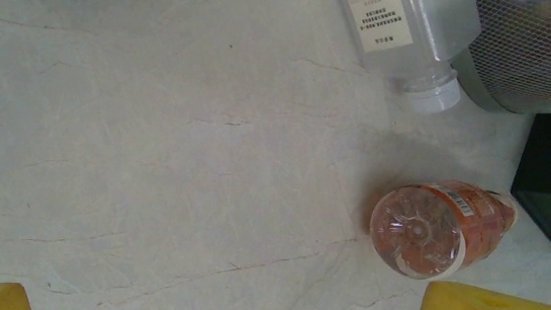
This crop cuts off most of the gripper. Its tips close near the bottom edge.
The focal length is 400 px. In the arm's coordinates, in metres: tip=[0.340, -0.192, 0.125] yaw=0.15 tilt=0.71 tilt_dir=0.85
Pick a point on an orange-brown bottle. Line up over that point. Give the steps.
Orange-brown bottle: pixel (433, 229)
Going straight down, the gripper lands at: (97, 229)
Offset right in the image: about 0.178 m
Offset up in the image: about -0.012 m
Image right, in the arm's axes = (cos(yaw), sin(yaw)) = (cos(0.15), sin(0.15)) = (0.989, 0.149)
Image up, in the arm's axes = (-sin(yaw), cos(yaw)) = (-0.149, 0.989)
Move = offset right * image right + offset up * image up = 0.178 * (0.989, 0.149) + (-0.012) * (-0.149, 0.989) = (0.178, 0.015) m
New position = tip + move = (0.340, -0.192) + (0.178, 0.015) = (0.518, -0.177) m
Distance to move = sqrt(0.178^2 + 0.015^2) = 0.179 m
Lined up already (within 0.02 m)? 0.179 >= 0.02, so no
